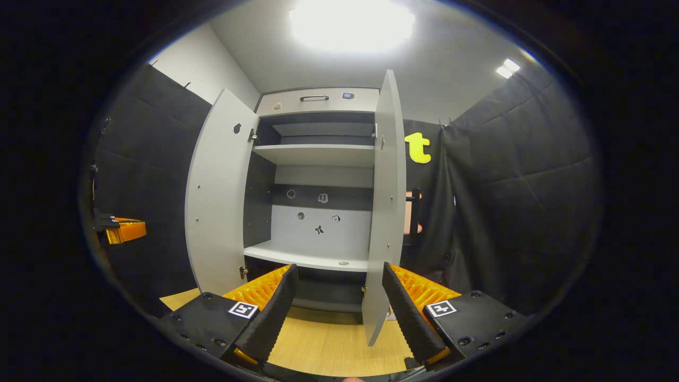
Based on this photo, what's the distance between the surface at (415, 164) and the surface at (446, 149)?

11.1 inches

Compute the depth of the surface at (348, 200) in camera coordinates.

30.4 inches

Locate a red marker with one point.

no red marker visible

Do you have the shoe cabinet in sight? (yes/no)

yes

